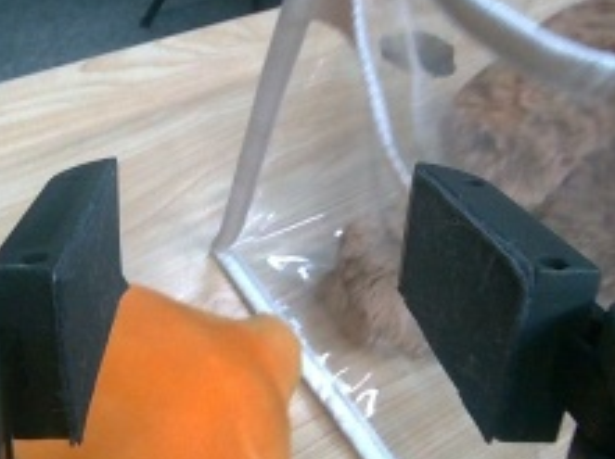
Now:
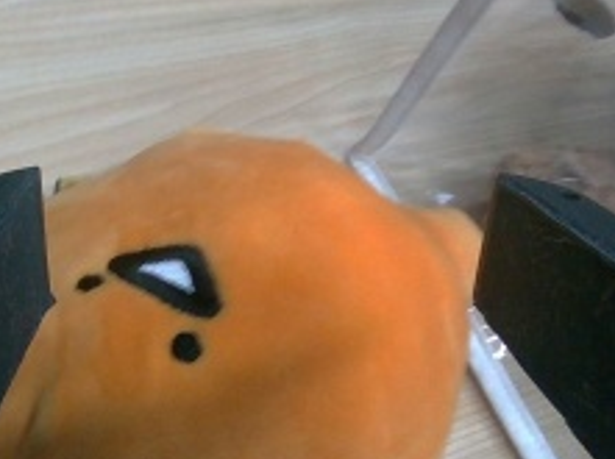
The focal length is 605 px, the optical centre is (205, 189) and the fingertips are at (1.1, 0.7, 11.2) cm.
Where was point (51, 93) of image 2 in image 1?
out of view
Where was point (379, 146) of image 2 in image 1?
[237, 233]
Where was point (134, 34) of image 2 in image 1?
[0, 173]
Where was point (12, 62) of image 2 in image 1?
out of view
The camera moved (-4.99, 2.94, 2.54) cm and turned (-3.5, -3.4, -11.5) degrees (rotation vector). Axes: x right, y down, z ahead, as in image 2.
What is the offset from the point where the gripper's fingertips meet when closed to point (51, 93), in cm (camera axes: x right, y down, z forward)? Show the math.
In image 1: out of view, so can't triangulate
Depth ≈ 27.4 cm
Right of the camera = (x − centre x) × depth / focal length = (51 − 205) × 27.4 / 605 = -7.0 cm
Down from the camera = (y − centre y) × depth / focal length = (93 − 189) × 27.4 / 605 = -4.3 cm
From the fingertips = (right, down, depth) − fingertips = (-7.0, -4.3, 27.4) − (1.1, 0.7, 11.2) = (-8.1, -5.0, 16.2) cm
Between the fingers? no
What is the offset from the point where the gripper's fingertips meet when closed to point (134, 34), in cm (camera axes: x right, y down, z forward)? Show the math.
In image 1: (0, 173)
Lens distortion: small
Without the rotation = (0, 173) rotated by (3.5, 3.4, 11.5) degrees = (49, 100)
Disparity in x = 49 − 134 = -85 px
Pixels from centre = 49 − 205 = -156 px
Depth = (focal length × move right − pixels from centre × move ahead) / disparity = (605 × (-4.99) − (-156) × 2.54) / (-85) = (-3018.95 − (-396.24)) / (-85) = -2622.71 / (-85) = 30.9 cm
Right of the camera = (x − centre x) × depth / focal length = (134 − 205) × 30.9 / 605 = -3.6 cm
Down from the camera = (y − centre y) × depth / focal length = (34 − 189) × 30.9 / 605 = -7.9 cm
From the fingertips = (right, down, depth) − fingertips = (-3.6, -7.9, 30.9) − (1.1, 0.7, 11.2) = (-4.7, -8.6, 19.7) cm
Between the fingers? no
